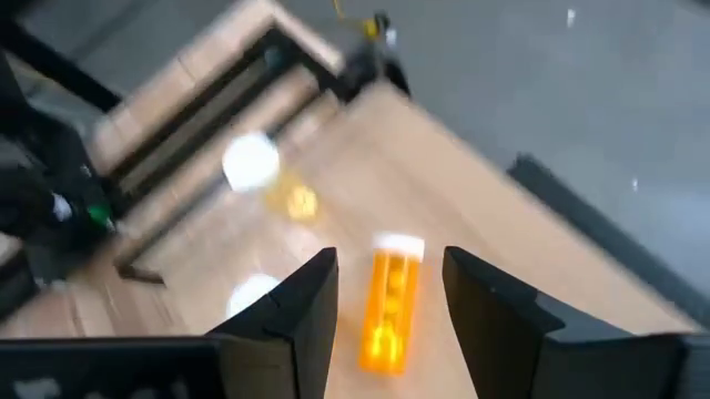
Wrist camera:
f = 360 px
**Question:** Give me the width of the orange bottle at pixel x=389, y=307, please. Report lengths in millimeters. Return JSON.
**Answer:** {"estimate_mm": 24}

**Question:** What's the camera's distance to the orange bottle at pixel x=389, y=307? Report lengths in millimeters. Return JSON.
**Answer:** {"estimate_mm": 175}

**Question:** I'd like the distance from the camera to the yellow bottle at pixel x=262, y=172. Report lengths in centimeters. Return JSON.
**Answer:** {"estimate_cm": 16.5}

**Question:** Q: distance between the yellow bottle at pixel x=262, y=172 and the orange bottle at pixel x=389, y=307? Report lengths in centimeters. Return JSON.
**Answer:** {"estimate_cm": 8.8}

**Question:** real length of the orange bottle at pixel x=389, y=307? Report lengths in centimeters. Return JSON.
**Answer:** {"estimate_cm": 6.9}

